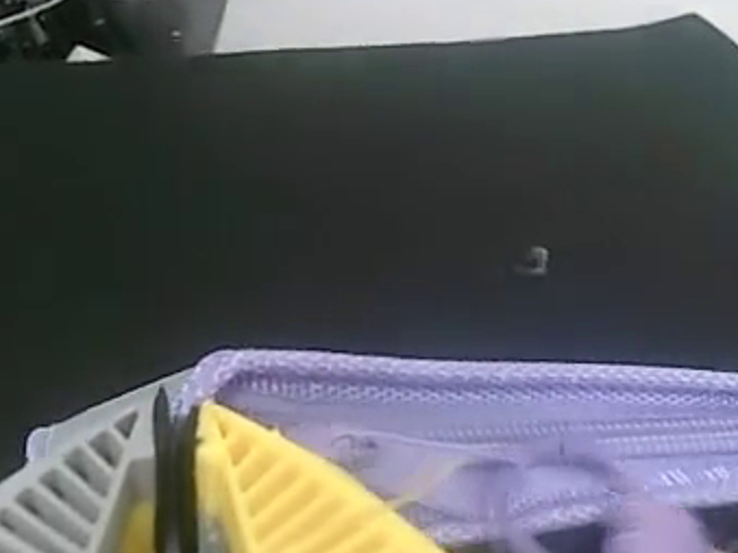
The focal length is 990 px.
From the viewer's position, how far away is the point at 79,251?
392mm

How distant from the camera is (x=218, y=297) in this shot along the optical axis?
397mm

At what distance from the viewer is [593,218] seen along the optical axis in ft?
1.640

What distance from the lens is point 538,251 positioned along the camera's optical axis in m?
0.471

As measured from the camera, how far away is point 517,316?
0.438 meters

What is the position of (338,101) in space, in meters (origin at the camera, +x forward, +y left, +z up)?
(0.509, 0.016, 0.091)

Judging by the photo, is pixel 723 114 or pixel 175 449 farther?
pixel 723 114

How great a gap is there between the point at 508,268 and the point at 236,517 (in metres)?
0.363

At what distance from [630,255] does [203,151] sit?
20.9 centimetres

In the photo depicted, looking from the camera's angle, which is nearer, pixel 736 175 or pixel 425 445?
pixel 425 445

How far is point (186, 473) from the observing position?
0.120 m

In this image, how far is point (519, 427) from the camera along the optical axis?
0.170m

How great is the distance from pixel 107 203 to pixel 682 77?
0.374 m

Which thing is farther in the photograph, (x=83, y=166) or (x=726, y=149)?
(x=726, y=149)

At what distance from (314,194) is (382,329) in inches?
3.17

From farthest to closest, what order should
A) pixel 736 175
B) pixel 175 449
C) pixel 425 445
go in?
pixel 736 175
pixel 425 445
pixel 175 449

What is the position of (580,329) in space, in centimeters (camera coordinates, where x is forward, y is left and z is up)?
(44.3, -9.1, -2.3)

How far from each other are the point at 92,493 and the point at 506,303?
0.349m

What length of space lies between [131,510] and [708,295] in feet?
1.368

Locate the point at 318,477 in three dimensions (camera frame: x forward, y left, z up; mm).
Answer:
(108, 5, -22)

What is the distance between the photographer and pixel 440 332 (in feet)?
1.374

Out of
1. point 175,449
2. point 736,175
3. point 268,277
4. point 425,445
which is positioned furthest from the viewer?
point 736,175

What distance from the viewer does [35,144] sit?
426 mm
